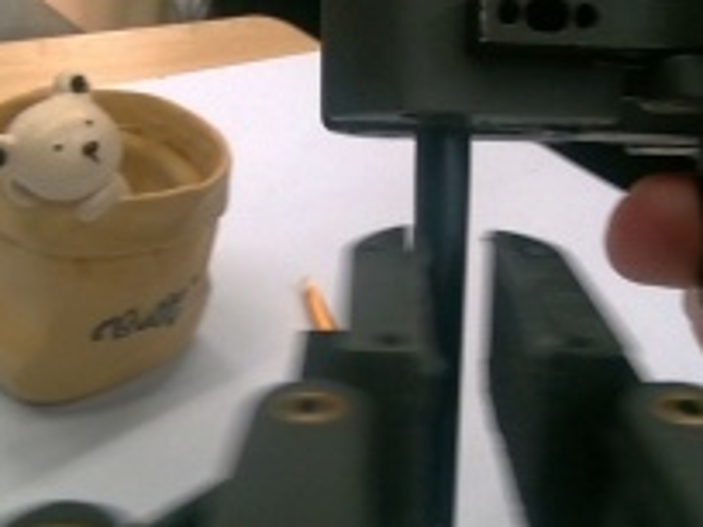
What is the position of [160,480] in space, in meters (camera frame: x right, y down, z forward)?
(-0.059, 0.067, 0.230)

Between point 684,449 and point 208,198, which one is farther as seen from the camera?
point 208,198

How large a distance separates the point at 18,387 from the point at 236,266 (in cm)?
11.2

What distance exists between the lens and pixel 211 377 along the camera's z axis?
0.884ft

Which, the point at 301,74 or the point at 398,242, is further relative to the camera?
the point at 301,74

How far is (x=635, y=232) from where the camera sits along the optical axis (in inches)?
4.86

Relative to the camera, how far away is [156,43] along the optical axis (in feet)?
1.762

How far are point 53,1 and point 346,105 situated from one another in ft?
7.578

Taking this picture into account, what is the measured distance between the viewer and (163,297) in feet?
0.783

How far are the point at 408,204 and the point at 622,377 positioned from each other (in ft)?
1.097

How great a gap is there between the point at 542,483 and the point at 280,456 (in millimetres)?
30

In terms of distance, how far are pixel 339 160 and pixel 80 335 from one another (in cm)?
22.7

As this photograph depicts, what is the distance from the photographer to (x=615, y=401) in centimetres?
7.3

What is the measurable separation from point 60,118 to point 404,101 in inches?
5.14

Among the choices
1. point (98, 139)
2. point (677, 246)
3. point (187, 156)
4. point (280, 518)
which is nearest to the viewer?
point (280, 518)

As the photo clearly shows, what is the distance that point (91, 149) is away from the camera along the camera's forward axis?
18.9cm

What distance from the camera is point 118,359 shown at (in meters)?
0.240

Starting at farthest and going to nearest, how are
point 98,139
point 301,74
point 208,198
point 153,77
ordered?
1. point 301,74
2. point 153,77
3. point 208,198
4. point 98,139

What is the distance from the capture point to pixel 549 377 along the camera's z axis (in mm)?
73

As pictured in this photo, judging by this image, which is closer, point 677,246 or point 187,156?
point 677,246

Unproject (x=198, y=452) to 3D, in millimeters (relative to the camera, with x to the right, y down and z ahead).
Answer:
(-49, 61, 242)

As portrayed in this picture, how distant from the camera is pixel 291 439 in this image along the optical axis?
0.064m

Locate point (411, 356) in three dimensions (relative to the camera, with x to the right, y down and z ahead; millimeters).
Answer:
(6, 9, 73)
